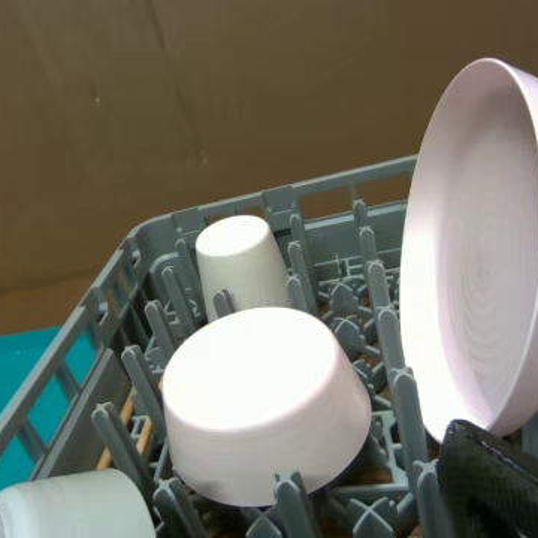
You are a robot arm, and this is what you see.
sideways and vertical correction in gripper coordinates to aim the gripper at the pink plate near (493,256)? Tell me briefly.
You'd move 15.0 cm to the right and 2.9 cm down.
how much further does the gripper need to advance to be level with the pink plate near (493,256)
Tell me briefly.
Around 16.1 cm forward.
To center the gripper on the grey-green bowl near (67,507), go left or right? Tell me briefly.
Left, judging by the image.
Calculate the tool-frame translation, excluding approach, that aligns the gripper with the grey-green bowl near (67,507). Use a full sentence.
The gripper should go 5.5 cm to the left and 9.5 cm down.
